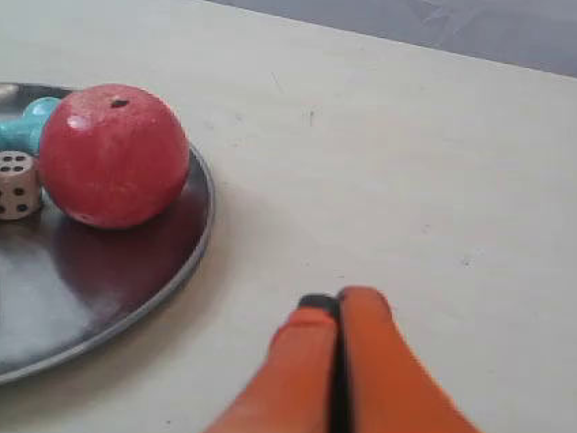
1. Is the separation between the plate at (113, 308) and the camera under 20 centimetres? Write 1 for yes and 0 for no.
0
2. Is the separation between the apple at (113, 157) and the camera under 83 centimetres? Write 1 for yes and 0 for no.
1
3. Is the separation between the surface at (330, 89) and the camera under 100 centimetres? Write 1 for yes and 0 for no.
1
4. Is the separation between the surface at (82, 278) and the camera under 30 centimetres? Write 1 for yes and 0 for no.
0
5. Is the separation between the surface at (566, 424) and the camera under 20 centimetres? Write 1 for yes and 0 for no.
0
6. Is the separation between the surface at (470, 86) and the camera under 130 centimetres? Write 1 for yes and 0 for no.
1
